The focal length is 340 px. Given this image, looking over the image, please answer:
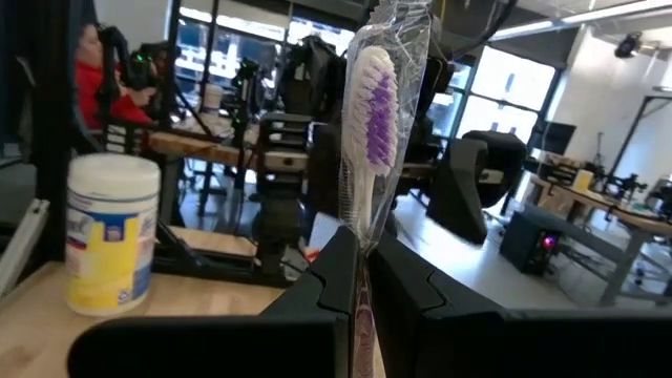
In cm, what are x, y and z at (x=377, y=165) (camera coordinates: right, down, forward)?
(1.2, -0.6, 9.8)

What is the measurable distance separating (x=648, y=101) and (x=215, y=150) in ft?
12.977

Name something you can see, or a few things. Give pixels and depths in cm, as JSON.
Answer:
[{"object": "wrapped toothbrush", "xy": [370, 148], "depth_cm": 9.8}]

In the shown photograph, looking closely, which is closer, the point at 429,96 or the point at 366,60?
the point at 366,60

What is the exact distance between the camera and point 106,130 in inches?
60.27

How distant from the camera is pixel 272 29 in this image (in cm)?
418.1

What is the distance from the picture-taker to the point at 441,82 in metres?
0.229

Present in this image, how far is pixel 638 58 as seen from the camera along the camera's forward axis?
175.14 inches

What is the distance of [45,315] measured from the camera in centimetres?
45.1

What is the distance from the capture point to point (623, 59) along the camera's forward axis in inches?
175.74

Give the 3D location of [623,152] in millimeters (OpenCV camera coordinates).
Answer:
(2901, -328, 3381)

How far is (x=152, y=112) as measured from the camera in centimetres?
164.9

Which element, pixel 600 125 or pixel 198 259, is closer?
pixel 198 259

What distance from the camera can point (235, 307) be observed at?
0.560m

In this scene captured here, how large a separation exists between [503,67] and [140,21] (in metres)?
4.392

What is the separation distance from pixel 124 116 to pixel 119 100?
95 mm

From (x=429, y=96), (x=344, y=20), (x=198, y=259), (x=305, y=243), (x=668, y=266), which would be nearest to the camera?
(x=429, y=96)

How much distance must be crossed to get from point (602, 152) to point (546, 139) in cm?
173.6
